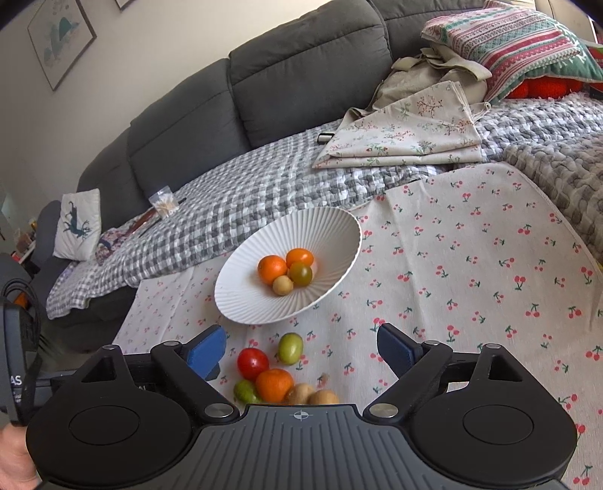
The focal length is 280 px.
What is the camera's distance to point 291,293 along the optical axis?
0.361 m

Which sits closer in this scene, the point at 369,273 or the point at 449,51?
the point at 369,273

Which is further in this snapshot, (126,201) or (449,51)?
(126,201)

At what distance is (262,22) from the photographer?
837 mm

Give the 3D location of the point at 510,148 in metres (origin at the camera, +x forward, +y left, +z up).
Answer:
(0.317, -0.317, 0.172)

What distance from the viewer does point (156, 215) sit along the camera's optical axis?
944 millimetres

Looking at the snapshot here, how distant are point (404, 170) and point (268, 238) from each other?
0.243 m

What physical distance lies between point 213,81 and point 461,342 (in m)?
1.127

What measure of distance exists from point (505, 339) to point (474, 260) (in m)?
0.102

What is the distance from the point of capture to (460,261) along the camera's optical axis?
0.276 metres

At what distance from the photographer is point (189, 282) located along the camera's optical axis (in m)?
0.534

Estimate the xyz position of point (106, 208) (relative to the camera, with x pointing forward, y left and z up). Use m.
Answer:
(1.133, 0.973, 0.261)

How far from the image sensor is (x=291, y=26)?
28.80 inches

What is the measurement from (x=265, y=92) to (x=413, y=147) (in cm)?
64.2

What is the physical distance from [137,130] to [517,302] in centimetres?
144.0

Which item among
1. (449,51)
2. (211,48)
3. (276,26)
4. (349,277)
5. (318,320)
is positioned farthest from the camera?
(211,48)

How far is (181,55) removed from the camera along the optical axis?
37.20 inches

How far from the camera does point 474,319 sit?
0.730 feet

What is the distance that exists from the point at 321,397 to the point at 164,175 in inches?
44.16

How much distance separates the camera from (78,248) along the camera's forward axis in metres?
1.111

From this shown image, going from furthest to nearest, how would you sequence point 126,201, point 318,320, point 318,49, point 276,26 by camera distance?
point 126,201 > point 276,26 > point 318,49 > point 318,320

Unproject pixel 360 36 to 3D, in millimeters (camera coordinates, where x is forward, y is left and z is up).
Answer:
(664, -181, 704)

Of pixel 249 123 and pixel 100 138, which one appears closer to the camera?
pixel 249 123
